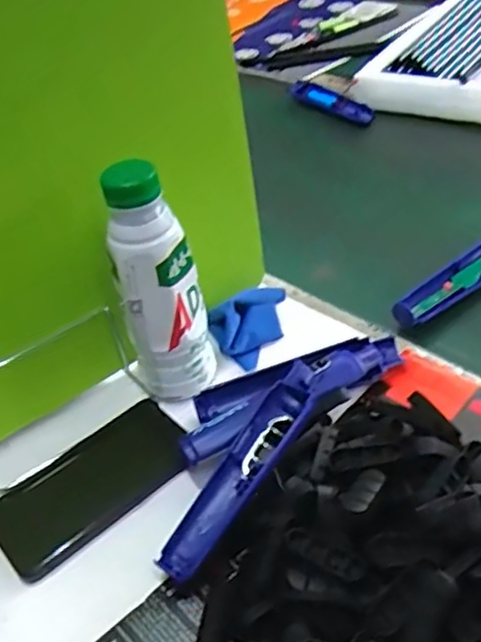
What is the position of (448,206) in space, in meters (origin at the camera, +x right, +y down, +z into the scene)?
(0.247, -0.136, 0.778)

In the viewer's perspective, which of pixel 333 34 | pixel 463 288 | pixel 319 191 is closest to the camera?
pixel 463 288

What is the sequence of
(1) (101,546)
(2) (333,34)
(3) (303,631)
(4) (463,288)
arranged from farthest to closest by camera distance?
(2) (333,34), (4) (463,288), (1) (101,546), (3) (303,631)

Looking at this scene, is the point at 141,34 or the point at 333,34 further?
the point at 333,34

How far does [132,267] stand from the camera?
45.7 cm

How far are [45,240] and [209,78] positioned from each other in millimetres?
175

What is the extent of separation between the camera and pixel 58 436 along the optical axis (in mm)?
518

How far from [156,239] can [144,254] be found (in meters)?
0.014

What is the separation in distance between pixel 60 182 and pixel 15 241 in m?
0.067

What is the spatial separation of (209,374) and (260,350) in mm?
62

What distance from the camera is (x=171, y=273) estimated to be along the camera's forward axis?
18.32 inches

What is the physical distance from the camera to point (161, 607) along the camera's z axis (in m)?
0.409

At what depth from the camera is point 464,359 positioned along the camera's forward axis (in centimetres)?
59.4

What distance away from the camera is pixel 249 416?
0.475 m

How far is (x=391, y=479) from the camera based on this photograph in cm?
41.1

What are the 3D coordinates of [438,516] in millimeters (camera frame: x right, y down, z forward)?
(112, 111, 371)

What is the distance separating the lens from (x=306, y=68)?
1143mm

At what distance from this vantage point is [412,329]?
0.583 m

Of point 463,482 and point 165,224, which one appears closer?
point 463,482

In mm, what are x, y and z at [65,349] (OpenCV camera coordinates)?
(-160, 25, 582)

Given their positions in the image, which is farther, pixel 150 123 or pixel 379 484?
pixel 150 123

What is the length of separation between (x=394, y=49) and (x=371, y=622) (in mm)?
885

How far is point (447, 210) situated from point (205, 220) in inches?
13.12
